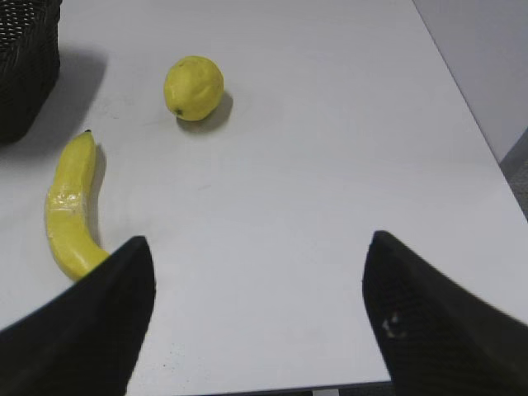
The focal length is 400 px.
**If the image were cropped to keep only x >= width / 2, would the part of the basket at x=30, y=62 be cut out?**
Yes.

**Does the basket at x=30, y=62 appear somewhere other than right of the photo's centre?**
Yes.

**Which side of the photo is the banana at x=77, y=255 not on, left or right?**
Right.

